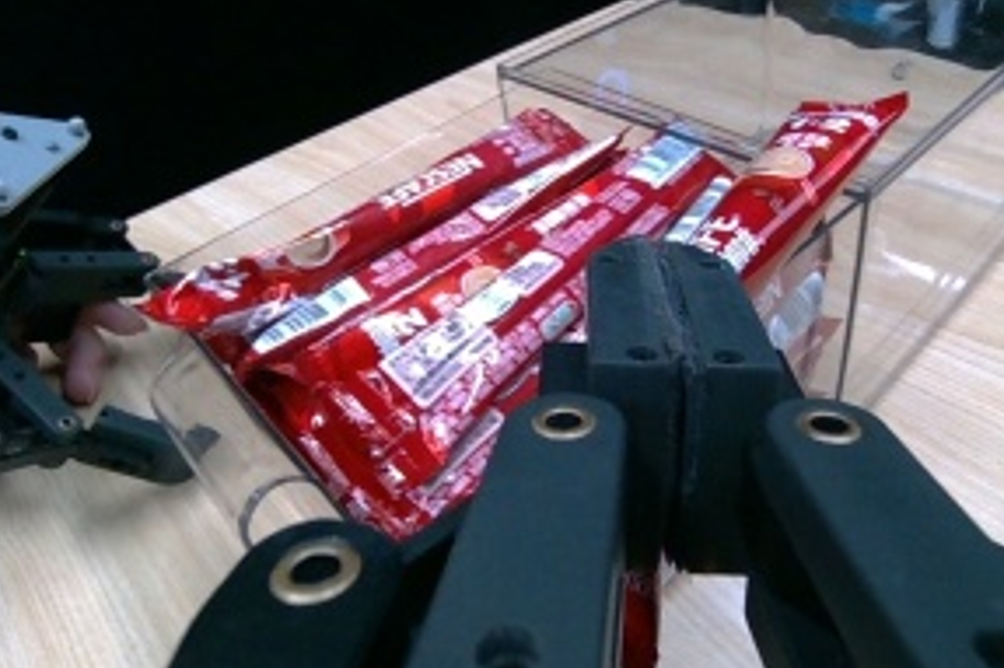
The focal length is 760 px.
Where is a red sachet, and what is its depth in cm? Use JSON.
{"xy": [239, 288], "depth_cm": 20.9}
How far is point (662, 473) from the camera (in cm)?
8.1
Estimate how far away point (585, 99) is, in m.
0.27
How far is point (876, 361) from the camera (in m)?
0.27
